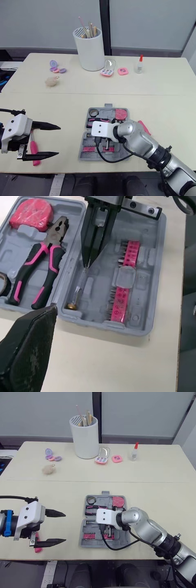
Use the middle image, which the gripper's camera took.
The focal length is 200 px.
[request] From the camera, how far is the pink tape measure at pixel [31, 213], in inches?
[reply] 12.3 in
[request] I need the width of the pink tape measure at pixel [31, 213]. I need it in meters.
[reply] 0.060 m
